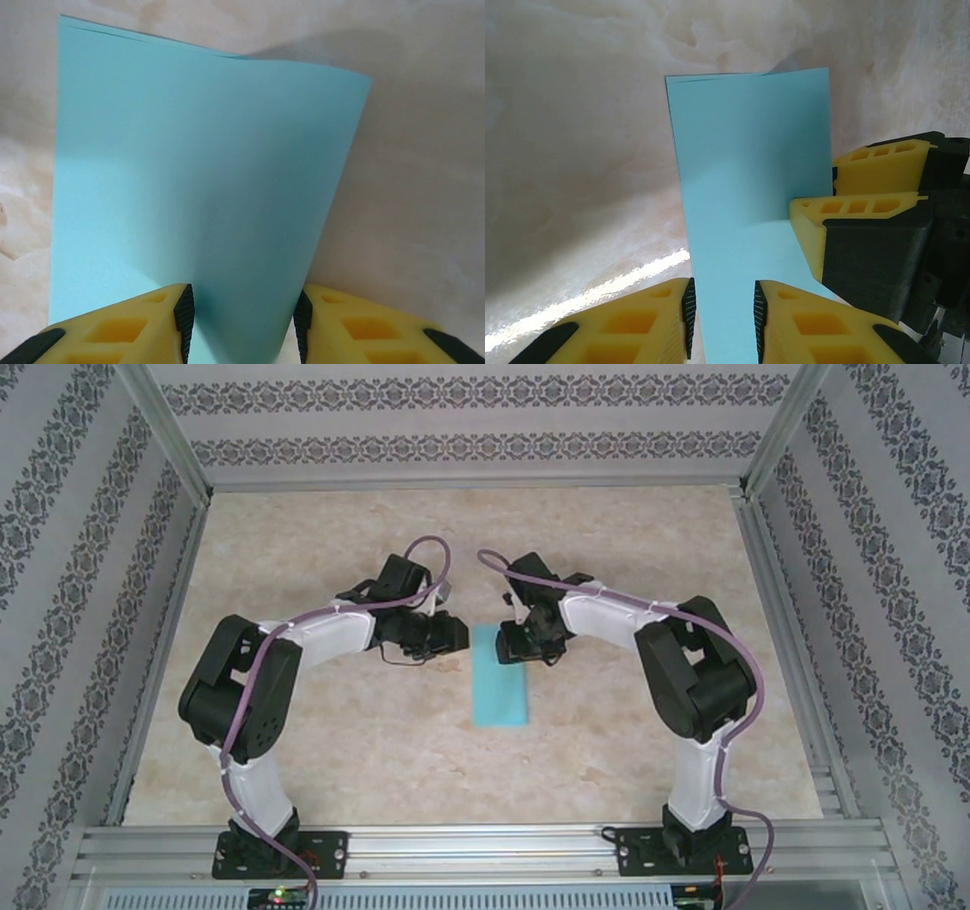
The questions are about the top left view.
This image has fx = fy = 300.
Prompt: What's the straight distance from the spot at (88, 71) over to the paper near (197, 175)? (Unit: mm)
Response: 47

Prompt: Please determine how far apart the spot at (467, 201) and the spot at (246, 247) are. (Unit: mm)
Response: 61

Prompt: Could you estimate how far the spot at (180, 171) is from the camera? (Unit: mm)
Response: 94

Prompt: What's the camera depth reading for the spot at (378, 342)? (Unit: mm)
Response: 59

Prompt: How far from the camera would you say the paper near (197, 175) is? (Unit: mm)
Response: 93

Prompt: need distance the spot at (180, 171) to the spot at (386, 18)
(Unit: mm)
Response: 69

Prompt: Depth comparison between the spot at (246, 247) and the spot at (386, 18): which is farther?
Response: spot at (246, 247)

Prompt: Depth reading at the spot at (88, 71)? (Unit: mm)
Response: 93

